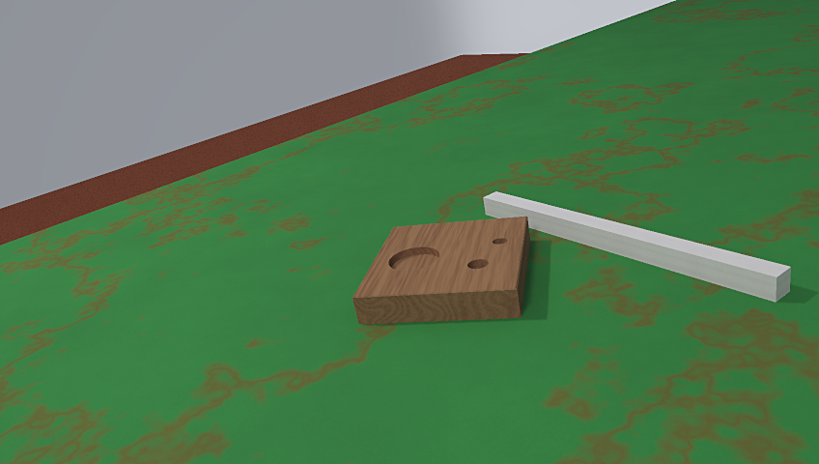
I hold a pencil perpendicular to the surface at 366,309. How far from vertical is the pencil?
90°
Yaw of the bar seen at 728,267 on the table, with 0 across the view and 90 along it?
55°
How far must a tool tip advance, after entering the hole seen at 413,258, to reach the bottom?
3 mm
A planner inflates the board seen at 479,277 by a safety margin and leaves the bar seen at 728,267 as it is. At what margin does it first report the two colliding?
10 mm
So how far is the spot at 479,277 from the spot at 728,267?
85 mm
